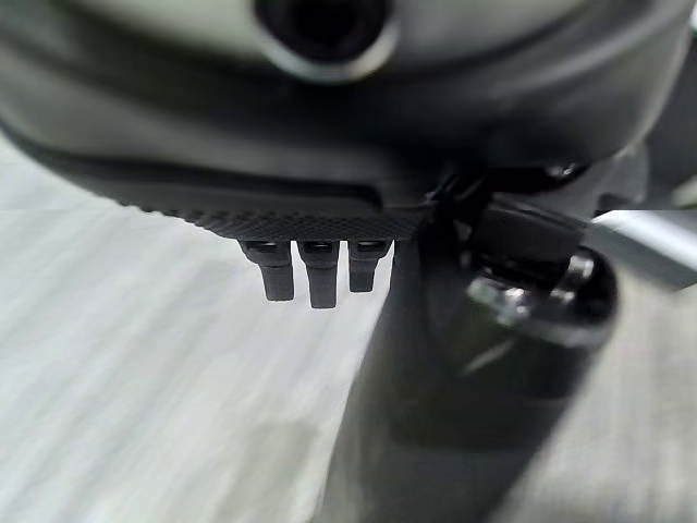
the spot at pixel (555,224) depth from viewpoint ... 79 mm
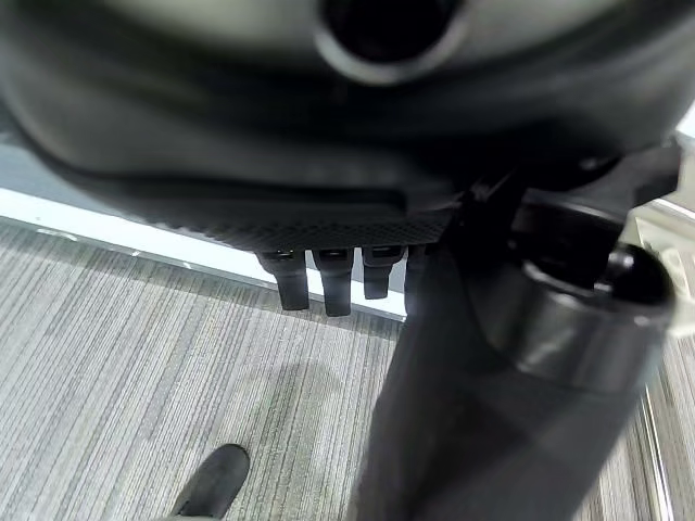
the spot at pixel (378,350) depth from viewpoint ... 596 mm
